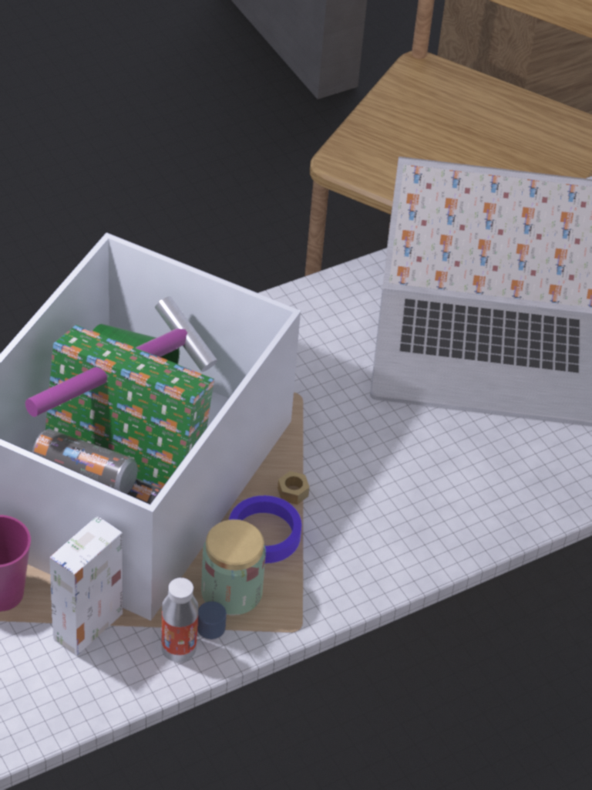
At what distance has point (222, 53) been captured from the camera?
4451 mm

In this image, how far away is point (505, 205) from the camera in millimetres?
2966

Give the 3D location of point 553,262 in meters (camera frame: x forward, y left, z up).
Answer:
(2.995, -0.383, 0.197)

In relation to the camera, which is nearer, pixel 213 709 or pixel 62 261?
pixel 213 709

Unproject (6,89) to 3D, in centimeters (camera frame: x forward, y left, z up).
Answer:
(432.0, 62.1, 65.6)

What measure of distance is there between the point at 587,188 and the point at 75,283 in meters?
0.78

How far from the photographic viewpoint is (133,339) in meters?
2.73

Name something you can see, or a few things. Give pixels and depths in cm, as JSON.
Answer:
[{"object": "can", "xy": [87, 460], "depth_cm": 260.0}, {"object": "bottle", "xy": [179, 622], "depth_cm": 249.6}]

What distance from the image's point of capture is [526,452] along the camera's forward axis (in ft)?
9.31

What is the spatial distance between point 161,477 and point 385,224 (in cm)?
154.8

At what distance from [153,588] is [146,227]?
5.271ft

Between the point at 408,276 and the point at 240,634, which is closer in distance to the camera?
the point at 240,634

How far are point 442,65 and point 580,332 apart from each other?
90.6 centimetres

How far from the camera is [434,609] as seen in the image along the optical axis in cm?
344.0

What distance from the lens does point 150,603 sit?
2.57 meters

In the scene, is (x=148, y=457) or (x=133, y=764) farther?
(x=133, y=764)

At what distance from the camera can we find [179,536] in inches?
101.25

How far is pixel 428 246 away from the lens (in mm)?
3000
